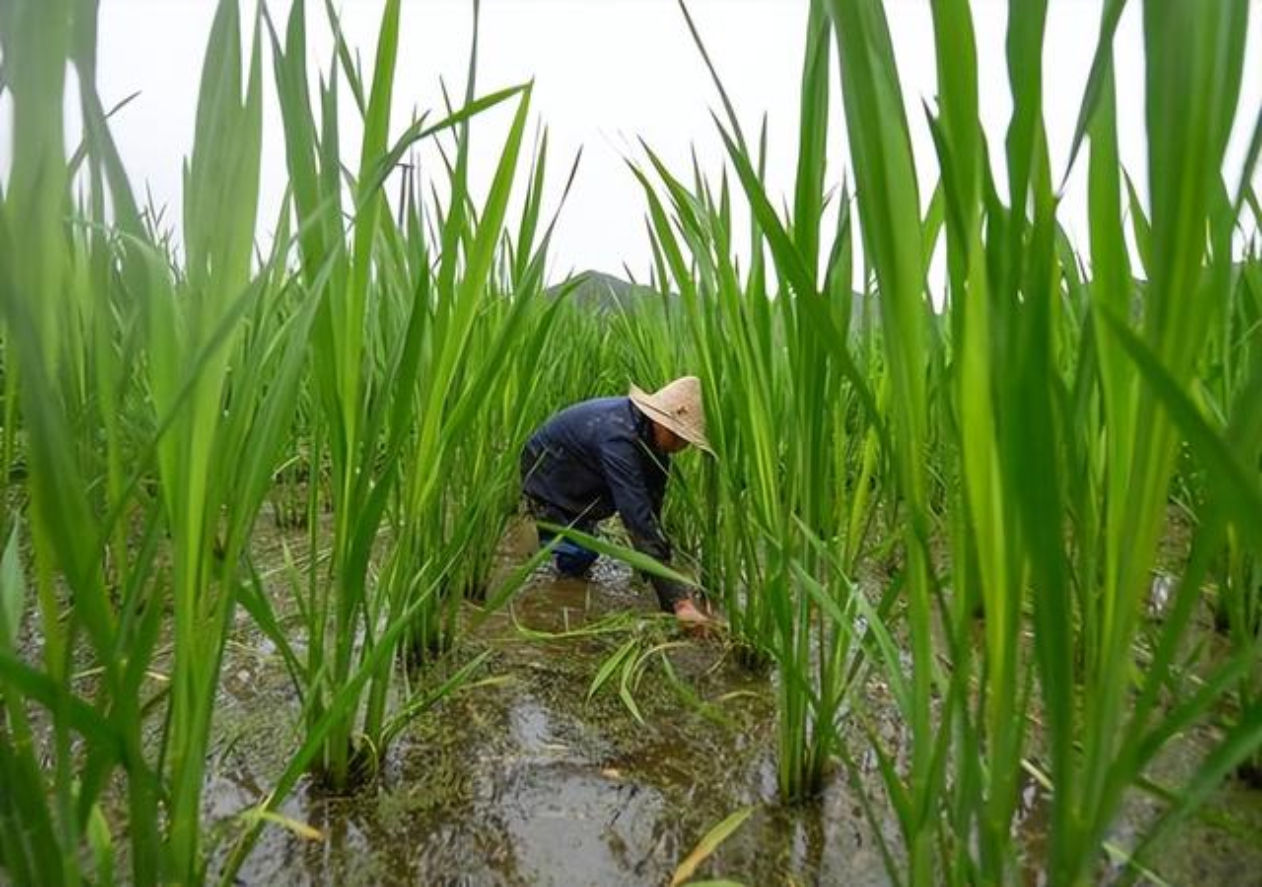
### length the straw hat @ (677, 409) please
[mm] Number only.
317

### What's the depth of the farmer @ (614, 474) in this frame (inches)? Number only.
122.1

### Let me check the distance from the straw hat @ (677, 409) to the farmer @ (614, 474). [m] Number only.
0.439

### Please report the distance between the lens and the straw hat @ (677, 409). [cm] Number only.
277.4

